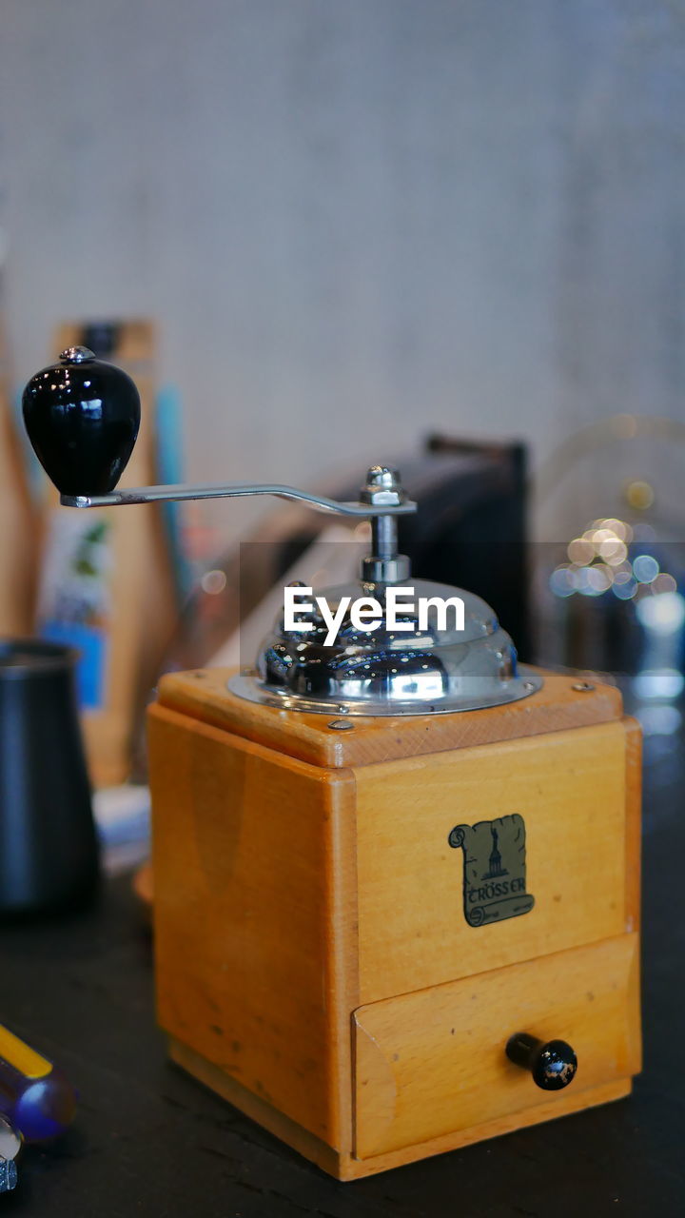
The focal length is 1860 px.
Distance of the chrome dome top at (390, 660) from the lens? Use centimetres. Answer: 53.3 centimetres
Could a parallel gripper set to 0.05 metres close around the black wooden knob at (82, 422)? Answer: Yes
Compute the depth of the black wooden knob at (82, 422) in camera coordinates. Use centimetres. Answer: 49.1 centimetres
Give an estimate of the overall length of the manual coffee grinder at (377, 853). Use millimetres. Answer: 257 millimetres
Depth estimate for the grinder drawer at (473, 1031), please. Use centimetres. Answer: 53.3 centimetres
